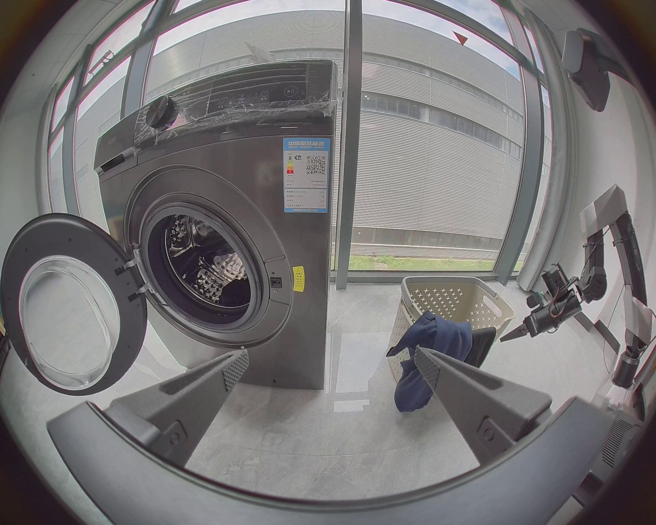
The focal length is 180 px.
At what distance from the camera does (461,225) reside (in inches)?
44.11

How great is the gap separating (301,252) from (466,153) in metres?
1.338

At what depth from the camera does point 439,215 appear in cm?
108.7

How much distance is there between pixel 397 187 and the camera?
100.1cm

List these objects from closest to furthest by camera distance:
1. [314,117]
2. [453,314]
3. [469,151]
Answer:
1. [314,117]
2. [453,314]
3. [469,151]

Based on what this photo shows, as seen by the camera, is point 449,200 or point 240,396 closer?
point 240,396

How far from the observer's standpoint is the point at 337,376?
1.986 feet

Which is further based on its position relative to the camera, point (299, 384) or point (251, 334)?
point (299, 384)

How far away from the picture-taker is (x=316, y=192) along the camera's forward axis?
0.254 metres

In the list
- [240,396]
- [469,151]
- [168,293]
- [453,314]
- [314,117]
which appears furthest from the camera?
[469,151]

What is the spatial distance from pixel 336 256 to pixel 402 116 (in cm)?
93.2

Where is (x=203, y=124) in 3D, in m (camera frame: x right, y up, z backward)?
(-0.188, 0.208, -0.191)

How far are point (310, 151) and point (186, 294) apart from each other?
0.505 meters

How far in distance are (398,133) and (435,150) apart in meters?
0.272

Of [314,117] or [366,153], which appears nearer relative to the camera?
[314,117]

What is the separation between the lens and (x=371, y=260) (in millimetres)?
1228

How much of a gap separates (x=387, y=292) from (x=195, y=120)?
3.873 feet

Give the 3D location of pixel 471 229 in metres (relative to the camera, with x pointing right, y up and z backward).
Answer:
(1.118, 0.254, -1.136)

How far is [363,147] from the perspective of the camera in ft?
2.920

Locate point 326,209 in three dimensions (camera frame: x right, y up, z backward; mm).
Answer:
(-2, 80, -266)

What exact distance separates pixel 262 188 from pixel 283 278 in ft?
0.543

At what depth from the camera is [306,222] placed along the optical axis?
0.275 metres

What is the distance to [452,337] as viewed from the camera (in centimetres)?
34.5
